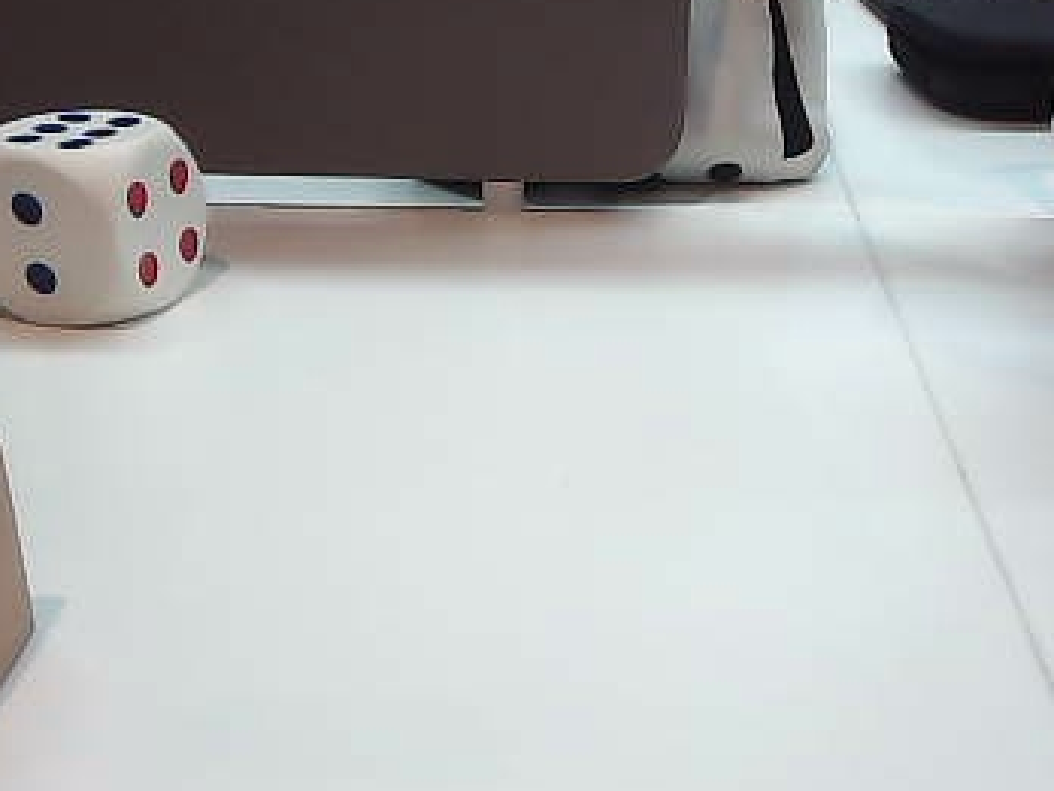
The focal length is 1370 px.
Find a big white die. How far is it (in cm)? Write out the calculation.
Pixel: (83, 216)
Edge pixels: (83, 110), (83, 325)
Apparent span = 325 − 110 = 215 px
True span ≈ 10.2 cm
Distance = focal length × true span / apparent span = 1370 × 10.2 / 215 = 65.0 cm
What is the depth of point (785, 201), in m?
0.801
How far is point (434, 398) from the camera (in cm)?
56.3
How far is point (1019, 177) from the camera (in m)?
0.846
